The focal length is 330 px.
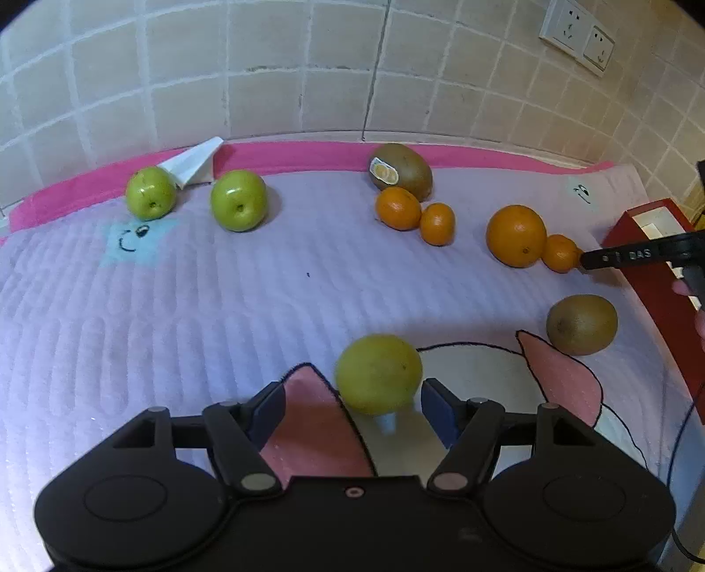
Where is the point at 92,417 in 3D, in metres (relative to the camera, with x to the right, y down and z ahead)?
(-0.130, 0.055, 0.118)

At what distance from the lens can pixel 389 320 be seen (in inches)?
8.61

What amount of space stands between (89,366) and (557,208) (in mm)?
498

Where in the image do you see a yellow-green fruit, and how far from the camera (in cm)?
[378, 373], 15.7 cm

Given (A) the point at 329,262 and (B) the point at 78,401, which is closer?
(B) the point at 78,401

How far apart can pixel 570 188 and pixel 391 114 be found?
30.0cm

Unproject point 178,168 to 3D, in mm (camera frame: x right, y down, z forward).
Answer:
(-155, -124, 243)

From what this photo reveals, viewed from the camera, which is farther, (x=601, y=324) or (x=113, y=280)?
(x=601, y=324)

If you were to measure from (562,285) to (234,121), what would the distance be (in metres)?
0.359

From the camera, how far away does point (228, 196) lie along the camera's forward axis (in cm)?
22.4

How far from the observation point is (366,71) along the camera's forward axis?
267mm

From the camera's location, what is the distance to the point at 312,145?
0.297 metres

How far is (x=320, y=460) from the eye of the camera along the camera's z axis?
0.515 feet

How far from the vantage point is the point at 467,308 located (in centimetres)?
23.8

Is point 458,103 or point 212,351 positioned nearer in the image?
point 212,351

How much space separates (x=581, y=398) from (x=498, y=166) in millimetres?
307

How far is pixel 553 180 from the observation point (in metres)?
0.395

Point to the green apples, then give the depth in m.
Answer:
(238, 200), 0.226 m

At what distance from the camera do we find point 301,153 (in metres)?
0.295
